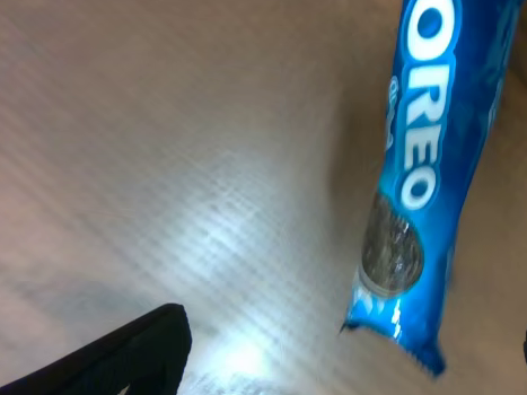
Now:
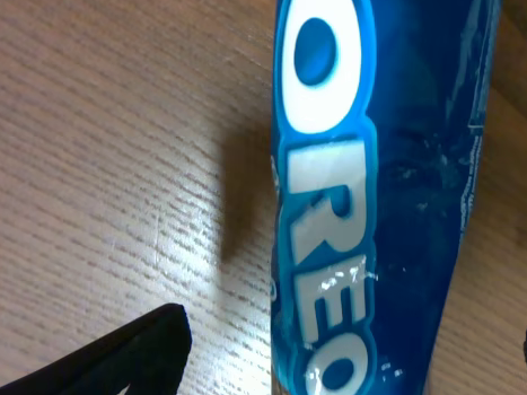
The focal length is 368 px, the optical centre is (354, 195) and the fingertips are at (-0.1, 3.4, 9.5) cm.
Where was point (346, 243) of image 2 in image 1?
[434, 116]
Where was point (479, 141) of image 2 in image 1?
[500, 80]
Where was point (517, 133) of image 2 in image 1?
[520, 97]
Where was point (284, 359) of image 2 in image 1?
[392, 176]
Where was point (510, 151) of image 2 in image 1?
[515, 109]
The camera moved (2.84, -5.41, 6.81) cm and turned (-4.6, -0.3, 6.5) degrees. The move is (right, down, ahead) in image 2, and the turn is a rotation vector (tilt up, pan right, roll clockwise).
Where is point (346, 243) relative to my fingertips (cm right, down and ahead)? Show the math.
Same point in image 1: (434, 116)
Lens distortion: small
With the camera's turn undone = (434, 116) rotated by (4.6, 0.3, -6.5) degrees = (426, 75)
Shift in y = 75 - 243 = -168 px
Pixels from centre = 75 - 195 = -120 px
Depth = (focal length · move down - pixels from centre · move ahead) / shift = (368 · (-5.41) - (-120) · 6.81) / (-168) = (-1990.88 - (-817.2)) / (-168) = -1173.68 / (-168) = 7.0 cm
Right of the camera = (x - centre x) · depth / focal length = (346 - 354) · 7.0 / 368 = -0.2 cm
Down from the camera = (y - centre y) · depth / focal length = (243 - 195) · 7.0 / 368 = 0.9 cm
From the fingertips = (right, down, depth) - fingertips = (-0.2, 0.9, 7.0) - (-0.1, 3.4, 9.5) = (-0.1, -2.5, -2.5) cm
Between the fingers? no
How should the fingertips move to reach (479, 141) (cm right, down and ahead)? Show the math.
Same point in image 1: (500, 80)
Lens distortion: small
With the camera's turn undone = (500, 80) rotated by (4.6, 0.3, -6.5) degrees = (491, 30)
Shift in y = 30 - 141 = -111 px
Pixels from centre = 30 - 195 = -165 px
Depth = (focal length · move down - pixels from centre · move ahead) / shift = (368 · (-5.41) - (-165) · 6.81) / (-111) = (-1990.88 - (-1123.65)) / (-111) = -867.23 / (-111) = 7.8 cm
Right of the camera = (x - centre x) · depth / focal length = (479 - 354) · 7.8 / 368 = 2.6 cm
Down from the camera = (y - centre y) · depth / focal length = (141 - 195) · 7.8 / 368 = -1.1 cm
From the fingertips = (right, down, depth) - fingertips = (2.6, -1.1, 7.8) - (-0.1, 3.4, 9.5) = (2.7, -4.5, -1.7) cm
Between the fingers? no
